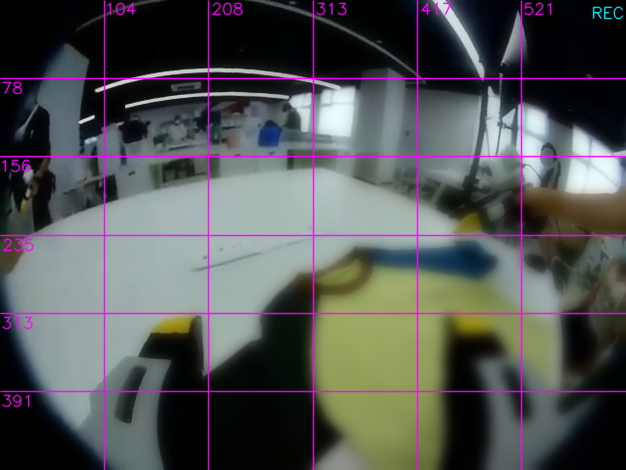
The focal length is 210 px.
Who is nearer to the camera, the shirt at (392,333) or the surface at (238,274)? the shirt at (392,333)
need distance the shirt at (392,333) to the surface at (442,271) 19cm
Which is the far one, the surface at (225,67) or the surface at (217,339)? the surface at (225,67)
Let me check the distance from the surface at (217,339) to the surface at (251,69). 501cm
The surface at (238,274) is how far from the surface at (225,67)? 497cm
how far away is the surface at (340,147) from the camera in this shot 293cm
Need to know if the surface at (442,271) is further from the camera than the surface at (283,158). no
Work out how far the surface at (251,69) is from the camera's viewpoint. 333cm
